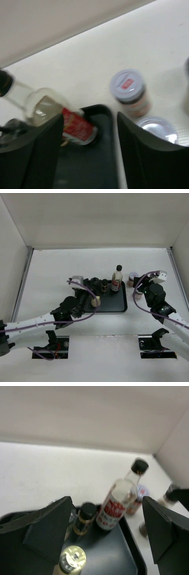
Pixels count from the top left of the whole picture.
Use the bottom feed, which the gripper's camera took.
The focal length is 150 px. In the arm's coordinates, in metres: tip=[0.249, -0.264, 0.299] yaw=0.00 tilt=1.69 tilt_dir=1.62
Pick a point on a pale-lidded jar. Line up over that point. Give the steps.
Pale-lidded jar: at (71, 559)
Where the gripper would land: (70, 564)
Offset right in the picture ≈ 0.001 m
Offset up in the picture ≈ 0.008 m
Picture right, in the arm's axes = (cos(yaw), sin(yaw)) = (cos(0.00), sin(0.00)) = (1.000, 0.000)
Picture up, in the arm's axes = (-sin(yaw), cos(yaw)) = (0.000, 1.000)
Move = offset right * picture right + offset up * picture up = 0.001 * (1.000, 0.000) + 0.008 * (0.000, 1.000) = (0.001, 0.008) m
Target = tip + move = (0.249, -0.264) + (0.001, 0.008) = (0.250, -0.256) m
Length of the move = sqrt(0.001^2 + 0.008^2) = 0.008 m
Lined up before moving (within 0.02 m)? 0.008 < 0.02, so yes
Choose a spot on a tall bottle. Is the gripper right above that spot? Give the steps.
Tall bottle: at (116, 508)
Where the gripper would land: (70, 564)
Offset right in the picture ≈ 0.080 m
Offset up in the picture ≈ 0.128 m
Picture right, in the arm's axes = (cos(yaw), sin(yaw)) = (cos(0.00), sin(0.00)) = (1.000, 0.000)
Picture up, in the arm's axes = (-sin(yaw), cos(yaw)) = (0.000, 1.000)
Move = offset right * picture right + offset up * picture up = 0.080 * (1.000, 0.000) + 0.128 * (0.000, 1.000) = (0.080, 0.128) m
Target = tip + move = (0.249, -0.264) + (0.080, 0.128) = (0.329, -0.136) m
Length of the move = sqrt(0.080^2 + 0.128^2) = 0.151 m
Lined up (within 0.02 m)? 0.151 >= 0.02, so no
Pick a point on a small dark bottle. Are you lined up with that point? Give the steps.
Small dark bottle: at (84, 518)
Where the gripper would land: (70, 564)
Offset right in the picture ≈ 0.016 m
Offset up in the picture ≈ 0.111 m
Picture right, in the arm's axes = (cos(yaw), sin(yaw)) = (cos(0.00), sin(0.00)) = (1.000, 0.000)
Picture up, in the arm's axes = (-sin(yaw), cos(yaw)) = (0.000, 1.000)
Move = offset right * picture right + offset up * picture up = 0.016 * (1.000, 0.000) + 0.111 * (0.000, 1.000) = (0.016, 0.111) m
Target = tip + move = (0.249, -0.264) + (0.016, 0.111) = (0.265, -0.153) m
Length of the move = sqrt(0.016^2 + 0.111^2) = 0.112 m
Lined up (within 0.02 m)? 0.112 >= 0.02, so no
